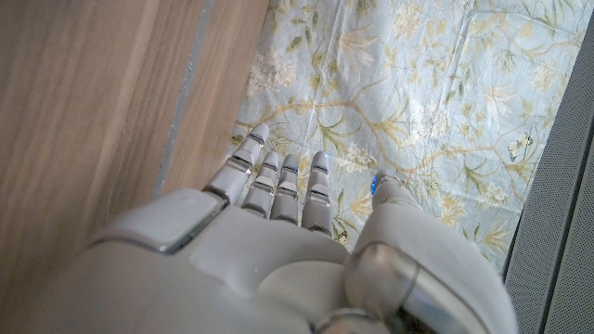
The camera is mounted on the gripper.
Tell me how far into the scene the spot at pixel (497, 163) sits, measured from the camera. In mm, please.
589 mm

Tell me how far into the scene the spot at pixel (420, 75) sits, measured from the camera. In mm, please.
527 mm

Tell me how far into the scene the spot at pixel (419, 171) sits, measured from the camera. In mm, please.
553 mm

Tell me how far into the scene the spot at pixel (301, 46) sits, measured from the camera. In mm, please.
497 mm

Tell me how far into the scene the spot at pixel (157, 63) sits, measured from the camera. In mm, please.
180 mm

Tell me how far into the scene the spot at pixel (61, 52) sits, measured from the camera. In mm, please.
109 mm

